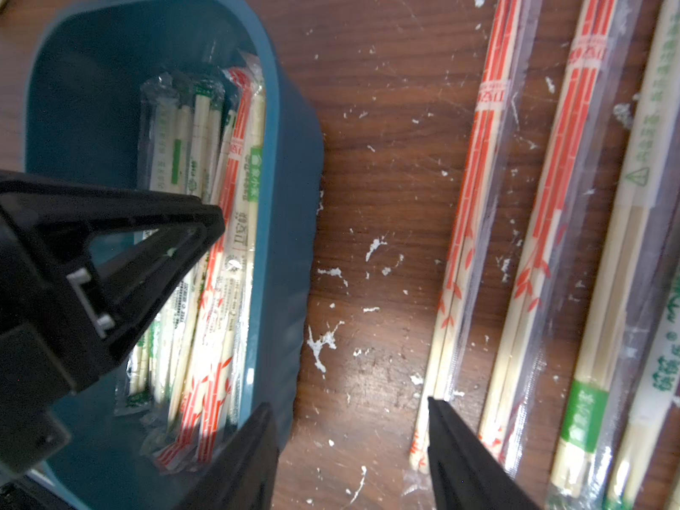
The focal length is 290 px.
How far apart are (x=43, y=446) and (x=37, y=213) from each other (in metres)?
0.069

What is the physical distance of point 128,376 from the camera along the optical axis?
0.681ft

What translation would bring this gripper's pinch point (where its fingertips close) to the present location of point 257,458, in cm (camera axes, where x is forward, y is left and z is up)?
(-2.7, 2.3, 0.7)

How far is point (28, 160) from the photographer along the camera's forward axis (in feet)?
0.506

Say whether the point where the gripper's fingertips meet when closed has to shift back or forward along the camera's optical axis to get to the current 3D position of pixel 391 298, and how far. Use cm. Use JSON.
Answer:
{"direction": "forward", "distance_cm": 7.0}

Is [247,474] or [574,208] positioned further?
[574,208]

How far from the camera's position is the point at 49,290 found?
0.088 metres

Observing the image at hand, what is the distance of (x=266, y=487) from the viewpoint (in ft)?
0.203

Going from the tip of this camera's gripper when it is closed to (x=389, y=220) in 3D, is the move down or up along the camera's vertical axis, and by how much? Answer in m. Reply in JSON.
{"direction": "up", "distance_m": 0.070}

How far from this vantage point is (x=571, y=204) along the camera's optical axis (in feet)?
0.437

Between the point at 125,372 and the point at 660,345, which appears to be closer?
the point at 660,345

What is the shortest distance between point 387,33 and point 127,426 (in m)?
0.284

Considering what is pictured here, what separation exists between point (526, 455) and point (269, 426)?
13.9 centimetres

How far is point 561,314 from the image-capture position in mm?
137

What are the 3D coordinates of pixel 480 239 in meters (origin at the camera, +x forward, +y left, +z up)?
(0.145, -0.070, 0.007)

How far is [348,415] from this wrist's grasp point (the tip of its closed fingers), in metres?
0.089

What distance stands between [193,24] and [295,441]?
22.4 cm

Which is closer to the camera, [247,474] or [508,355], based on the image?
[247,474]

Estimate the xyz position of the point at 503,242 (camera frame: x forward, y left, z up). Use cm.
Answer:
(14.5, -8.2, 0.6)

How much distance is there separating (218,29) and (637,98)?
0.623ft

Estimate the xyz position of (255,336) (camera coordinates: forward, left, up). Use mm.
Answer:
(109, 32, -29)

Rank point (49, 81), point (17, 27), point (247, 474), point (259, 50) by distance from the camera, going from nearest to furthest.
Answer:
point (247, 474) < point (259, 50) < point (49, 81) < point (17, 27)

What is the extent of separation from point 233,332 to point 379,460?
112 mm

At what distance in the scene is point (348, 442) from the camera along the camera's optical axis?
0.173 m

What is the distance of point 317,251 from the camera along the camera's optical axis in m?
0.180

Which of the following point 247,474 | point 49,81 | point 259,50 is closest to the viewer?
point 247,474

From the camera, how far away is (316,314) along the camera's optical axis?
7.09 inches
